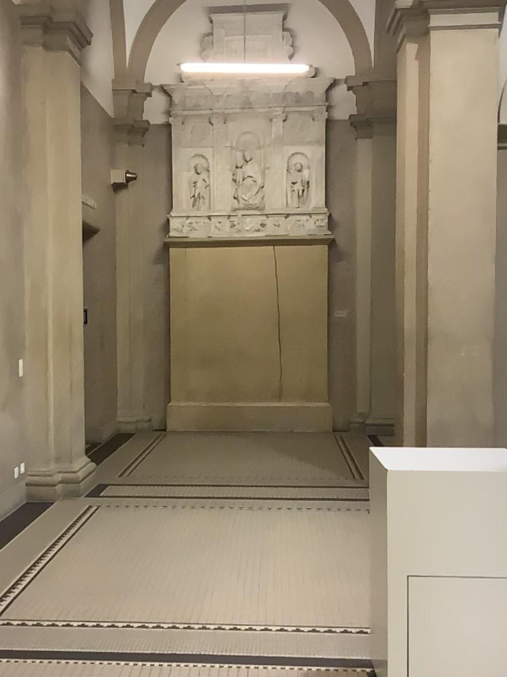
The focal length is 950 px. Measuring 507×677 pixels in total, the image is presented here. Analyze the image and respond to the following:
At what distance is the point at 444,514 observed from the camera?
3.78 meters

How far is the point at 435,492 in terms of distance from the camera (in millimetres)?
3776

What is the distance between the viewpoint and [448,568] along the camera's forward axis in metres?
3.78

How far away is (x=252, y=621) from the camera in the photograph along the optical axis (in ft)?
16.0

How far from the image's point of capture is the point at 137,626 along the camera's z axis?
480 centimetres
